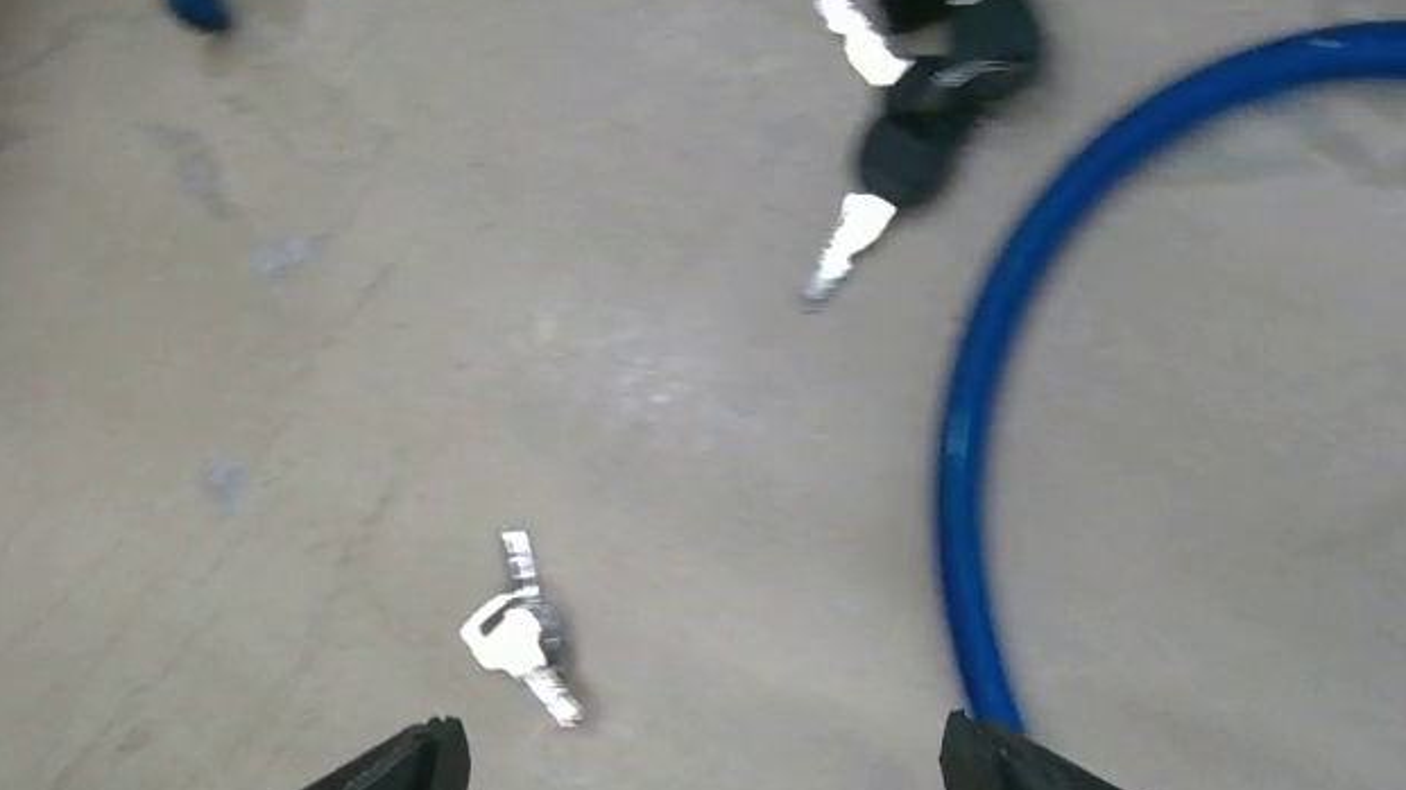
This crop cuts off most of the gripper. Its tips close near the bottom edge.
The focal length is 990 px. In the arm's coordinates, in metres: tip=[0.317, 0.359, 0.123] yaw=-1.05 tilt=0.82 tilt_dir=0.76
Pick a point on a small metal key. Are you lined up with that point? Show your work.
Small metal key: at (506, 628)
Going straight down, the gripper lands at: (810, 689)
Offset right in the image: about -0.083 m
Offset up in the image: about 0.016 m
Image right, in the arm's axes = (cos(yaw), sin(yaw)) = (cos(-1.05), sin(-1.05)) = (0.498, -0.867)
Image up, in the arm's axes = (-sin(yaw), cos(yaw)) = (0.867, 0.498)
Move = offset right * image right + offset up * image up = -0.083 * (0.498, -0.867) + 0.016 * (0.867, 0.498) = (-0.027, 0.080) m
Target = tip + move = (0.317, 0.359) + (-0.027, 0.080) = (0.290, 0.439) m
Length of the move = sqrt((-0.027)^2 + 0.080^2) = 0.084 m
Lined up (within 0.02 m)? 0.084 >= 0.02, so no
